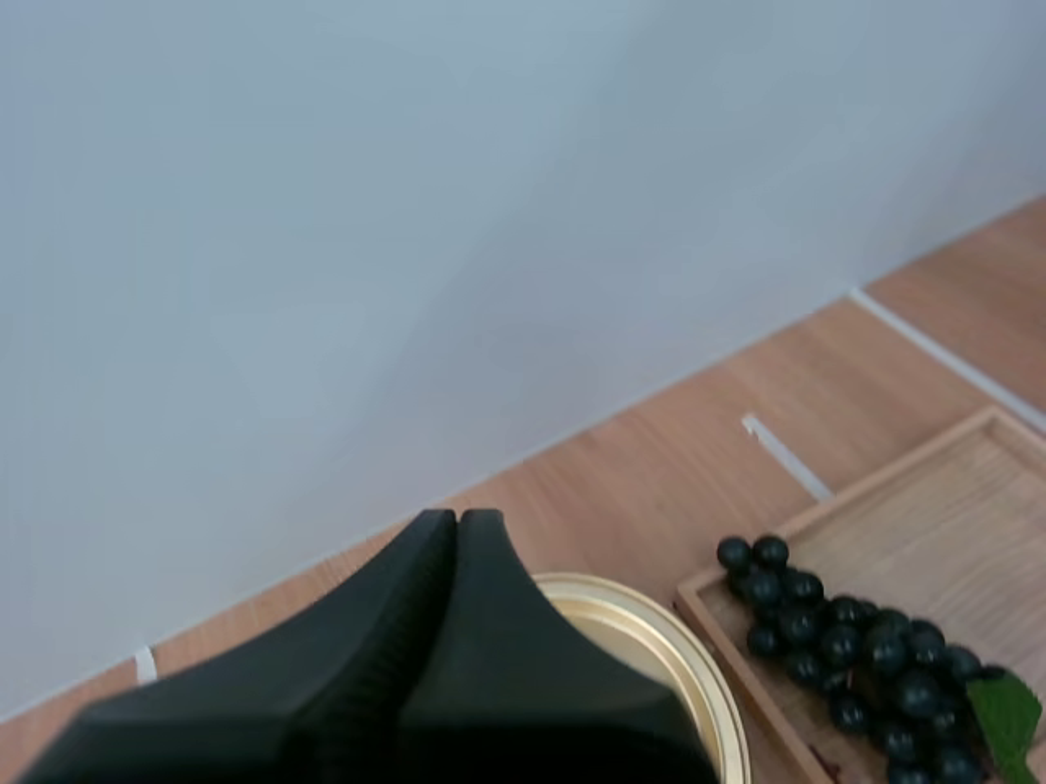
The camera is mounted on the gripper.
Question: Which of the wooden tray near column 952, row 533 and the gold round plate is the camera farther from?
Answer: the wooden tray

